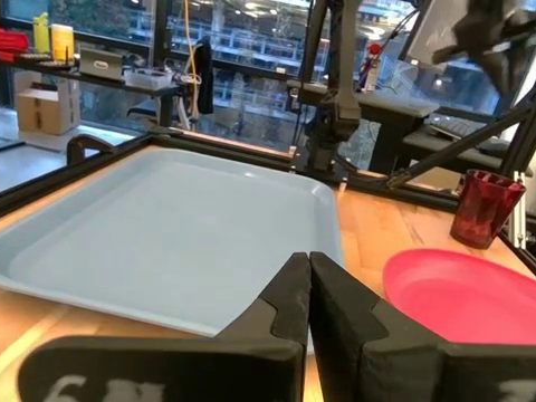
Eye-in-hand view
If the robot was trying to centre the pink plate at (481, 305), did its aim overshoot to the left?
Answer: yes
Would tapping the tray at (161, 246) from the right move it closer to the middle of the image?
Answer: no
